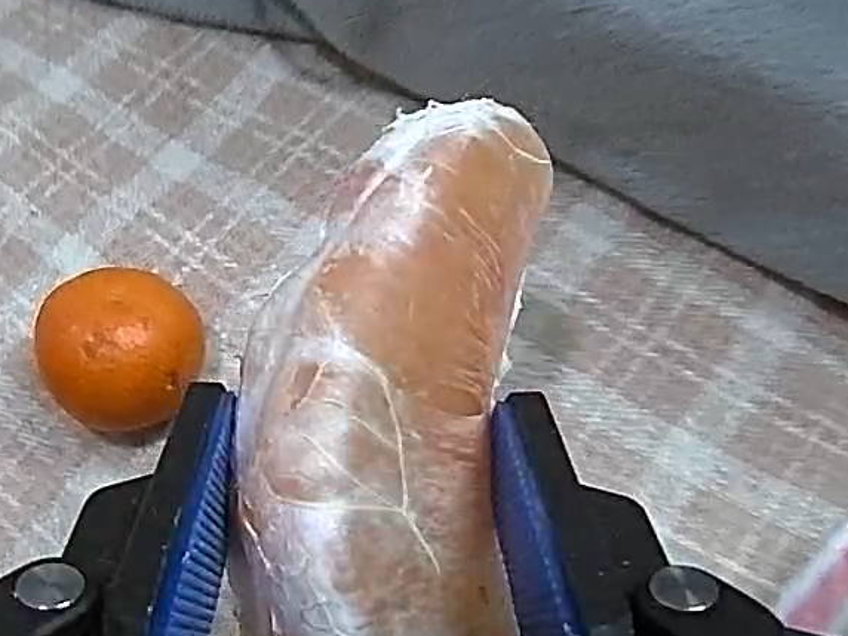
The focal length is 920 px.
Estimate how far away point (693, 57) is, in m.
0.170
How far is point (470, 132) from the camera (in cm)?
12.6
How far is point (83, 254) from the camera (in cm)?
22.3
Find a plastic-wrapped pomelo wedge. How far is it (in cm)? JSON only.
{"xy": [402, 449], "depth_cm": 10.3}
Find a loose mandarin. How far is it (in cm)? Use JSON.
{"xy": [116, 349], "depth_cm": 17.7}
